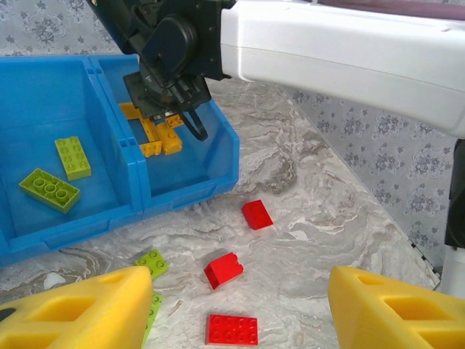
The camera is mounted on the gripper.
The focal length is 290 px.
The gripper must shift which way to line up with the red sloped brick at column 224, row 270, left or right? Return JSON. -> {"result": "left"}
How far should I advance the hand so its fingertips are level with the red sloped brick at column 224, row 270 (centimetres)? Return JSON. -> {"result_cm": 21.8}
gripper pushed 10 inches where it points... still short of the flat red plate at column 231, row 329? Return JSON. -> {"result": false}
